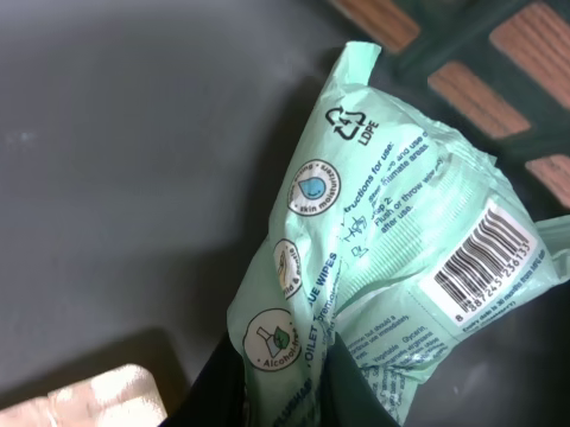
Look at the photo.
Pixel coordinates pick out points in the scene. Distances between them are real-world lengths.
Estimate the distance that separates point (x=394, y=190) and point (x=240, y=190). Around 4.3 centimetres, point to point.
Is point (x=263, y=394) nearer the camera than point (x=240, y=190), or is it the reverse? That would be point (x=263, y=394).
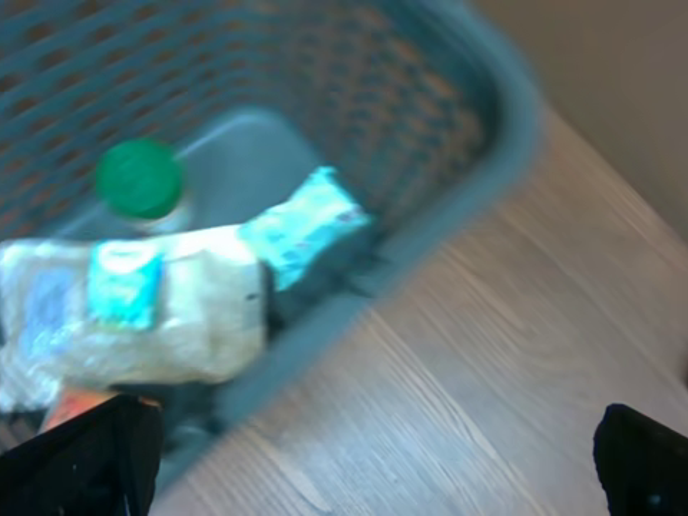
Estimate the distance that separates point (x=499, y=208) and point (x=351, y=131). Around 23.7 centimetres, point to point.
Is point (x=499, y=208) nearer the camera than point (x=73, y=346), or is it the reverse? That would be point (x=73, y=346).
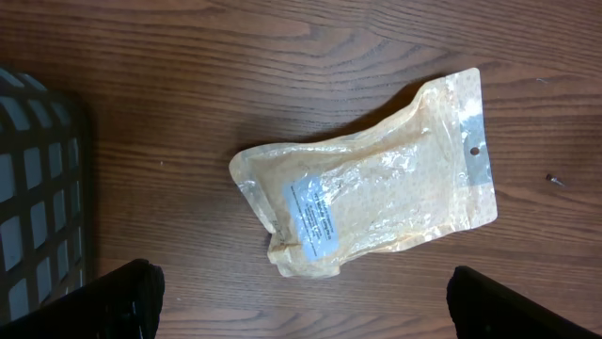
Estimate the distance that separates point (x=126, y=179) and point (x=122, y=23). Around 13.1 centimetres, point to point.
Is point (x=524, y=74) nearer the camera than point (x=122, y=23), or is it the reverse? That would be point (x=122, y=23).
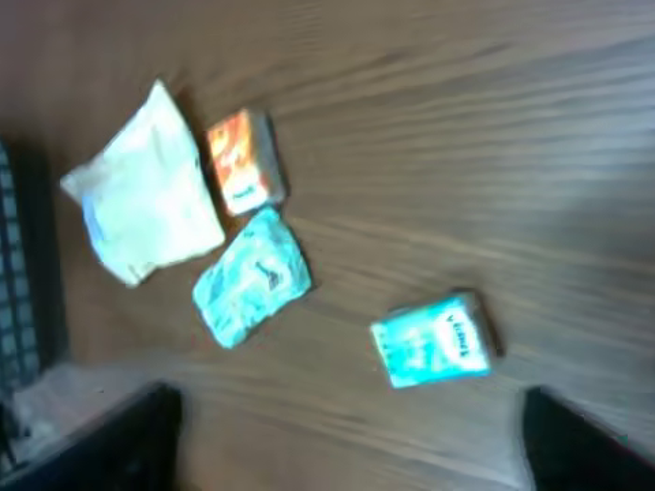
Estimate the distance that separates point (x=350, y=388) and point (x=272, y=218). Around 15.5 centimetres, point to point.
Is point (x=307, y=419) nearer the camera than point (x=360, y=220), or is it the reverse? That would be point (x=360, y=220).
